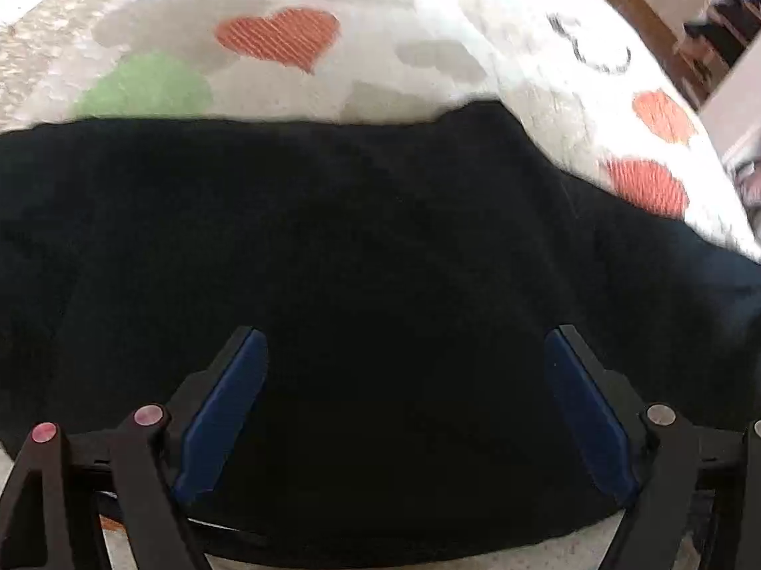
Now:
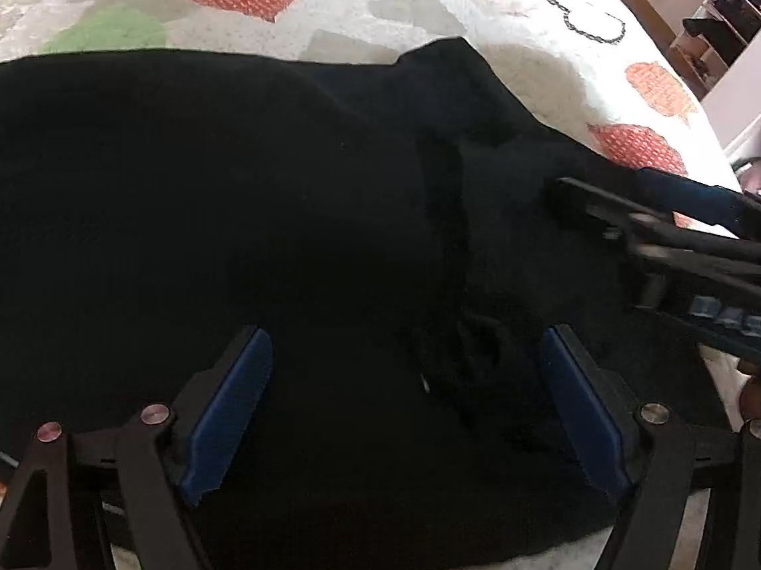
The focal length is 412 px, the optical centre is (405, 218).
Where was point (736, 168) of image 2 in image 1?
[739, 171]
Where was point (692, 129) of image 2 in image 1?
[693, 152]
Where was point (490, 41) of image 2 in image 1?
[509, 85]
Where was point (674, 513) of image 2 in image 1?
on the gripper
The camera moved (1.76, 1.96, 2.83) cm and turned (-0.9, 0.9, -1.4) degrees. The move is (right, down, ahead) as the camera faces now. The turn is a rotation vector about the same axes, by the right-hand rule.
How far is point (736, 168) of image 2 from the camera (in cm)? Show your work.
In image 1: (739, 171)
Lens distortion: too large to triangulate
Estimated depth ~ 120.8 cm
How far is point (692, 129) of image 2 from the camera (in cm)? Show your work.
In image 1: (693, 152)
Lens distortion: too large to triangulate
Estimated depth ~ 29.2 cm
